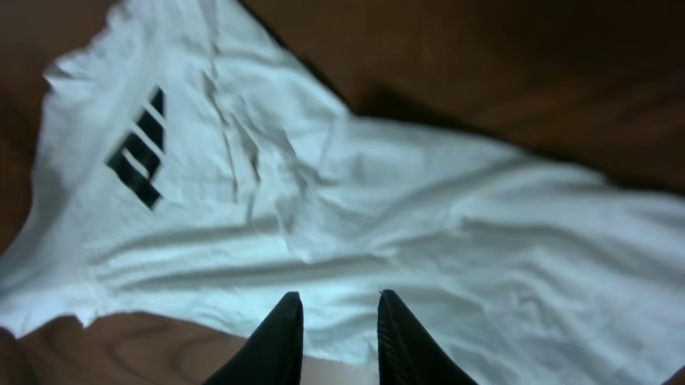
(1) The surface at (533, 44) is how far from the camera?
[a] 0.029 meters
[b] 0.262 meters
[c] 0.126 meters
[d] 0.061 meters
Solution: b
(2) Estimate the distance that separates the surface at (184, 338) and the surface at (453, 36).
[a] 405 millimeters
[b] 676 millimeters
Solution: a
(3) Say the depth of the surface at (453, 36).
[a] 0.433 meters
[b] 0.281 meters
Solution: b
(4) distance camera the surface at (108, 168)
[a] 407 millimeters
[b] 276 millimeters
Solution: a
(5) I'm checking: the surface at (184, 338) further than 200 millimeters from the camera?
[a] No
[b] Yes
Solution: b
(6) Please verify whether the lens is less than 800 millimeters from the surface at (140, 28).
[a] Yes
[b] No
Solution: a
